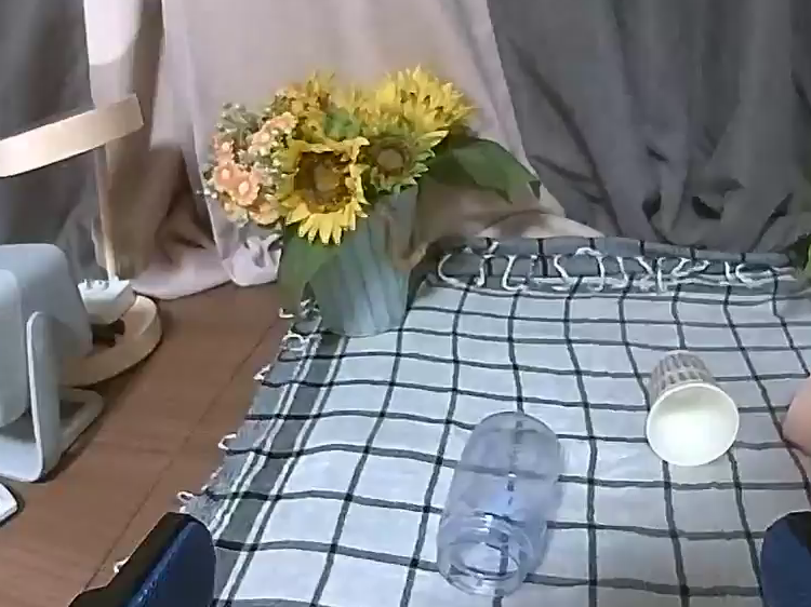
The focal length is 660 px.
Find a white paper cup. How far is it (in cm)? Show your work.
Location: (691, 413)
Endpoints: (647, 442), (719, 386)
Size in pixels = sqrt((719 - 647)^2 + (442 - 386)^2) = 91 px
Real size ≈ 7.0 cm
Depth = focal length * real size / size in pixels = 660 * 7.0 / 91 = 50.8 cm
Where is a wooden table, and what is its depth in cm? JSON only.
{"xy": [64, 548], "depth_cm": 42.6}
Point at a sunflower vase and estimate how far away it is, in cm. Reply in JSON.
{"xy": [361, 272], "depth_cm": 65.9}
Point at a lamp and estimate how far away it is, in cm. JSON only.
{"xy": [107, 245], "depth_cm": 74.3}
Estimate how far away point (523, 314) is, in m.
0.730
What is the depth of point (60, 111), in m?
0.741
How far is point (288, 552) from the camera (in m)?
0.432
